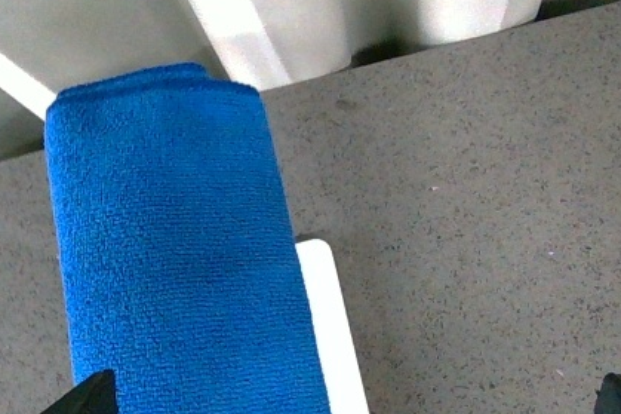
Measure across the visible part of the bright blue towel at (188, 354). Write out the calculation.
Physical size ~ 9.8 cm
Opposite edges: (74, 372), (311, 335)
Apparent size = sqrt((311 - 74)**2 + (372 - 335)**2) = 240 px
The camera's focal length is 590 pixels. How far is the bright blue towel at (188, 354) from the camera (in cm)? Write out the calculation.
Depth = focal length * physical size / apparent size = 590 * 9.8 / 240 = 24.1 cm
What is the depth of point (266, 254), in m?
0.26
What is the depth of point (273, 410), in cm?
23.7
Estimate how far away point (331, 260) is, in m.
0.38
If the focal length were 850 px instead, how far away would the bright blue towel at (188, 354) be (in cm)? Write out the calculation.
Depth = focal length * physical size / apparent size = 850 * 9.8 / 240 = 34.7 cm
